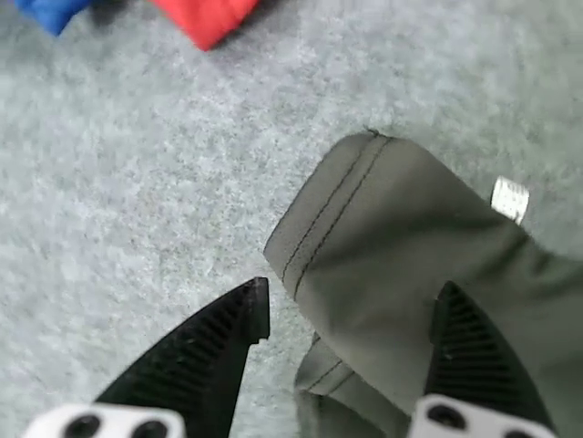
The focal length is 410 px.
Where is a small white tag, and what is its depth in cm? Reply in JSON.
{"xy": [511, 198], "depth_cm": 15.9}
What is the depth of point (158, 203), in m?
0.166
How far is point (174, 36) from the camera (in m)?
0.151
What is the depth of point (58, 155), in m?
0.163
